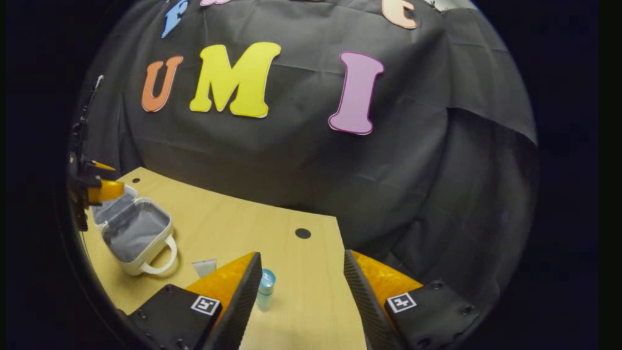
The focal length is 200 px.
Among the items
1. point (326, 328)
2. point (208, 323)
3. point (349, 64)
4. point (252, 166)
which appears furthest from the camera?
point (252, 166)

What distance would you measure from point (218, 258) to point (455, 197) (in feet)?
2.849

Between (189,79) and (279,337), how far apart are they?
0.973m

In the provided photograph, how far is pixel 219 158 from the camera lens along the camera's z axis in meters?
0.707

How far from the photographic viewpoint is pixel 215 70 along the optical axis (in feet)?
1.965

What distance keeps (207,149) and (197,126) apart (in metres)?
0.108

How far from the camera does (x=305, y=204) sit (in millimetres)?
791

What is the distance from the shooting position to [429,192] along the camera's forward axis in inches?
30.23

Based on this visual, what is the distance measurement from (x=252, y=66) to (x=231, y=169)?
437 mm

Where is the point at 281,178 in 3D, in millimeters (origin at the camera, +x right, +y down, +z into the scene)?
(-107, 14, 739)

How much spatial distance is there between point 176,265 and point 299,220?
47.4cm

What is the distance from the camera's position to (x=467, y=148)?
614 millimetres

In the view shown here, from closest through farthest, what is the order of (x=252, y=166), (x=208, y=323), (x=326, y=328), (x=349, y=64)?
(x=208, y=323) < (x=326, y=328) < (x=349, y=64) < (x=252, y=166)

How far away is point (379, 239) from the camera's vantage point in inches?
34.53

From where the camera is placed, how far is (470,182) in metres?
0.599

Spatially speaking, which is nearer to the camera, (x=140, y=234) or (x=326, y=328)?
(x=326, y=328)

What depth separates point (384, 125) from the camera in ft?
2.225

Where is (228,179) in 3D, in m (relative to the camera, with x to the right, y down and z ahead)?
(-0.323, 0.018, 0.746)

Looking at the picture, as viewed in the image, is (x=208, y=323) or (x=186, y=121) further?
(x=186, y=121)

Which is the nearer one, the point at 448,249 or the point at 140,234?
the point at 140,234

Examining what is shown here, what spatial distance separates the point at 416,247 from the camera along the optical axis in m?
0.795

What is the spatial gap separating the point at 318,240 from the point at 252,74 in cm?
68.2

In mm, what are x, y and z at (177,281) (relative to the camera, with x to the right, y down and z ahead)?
(-316, 284, 338)
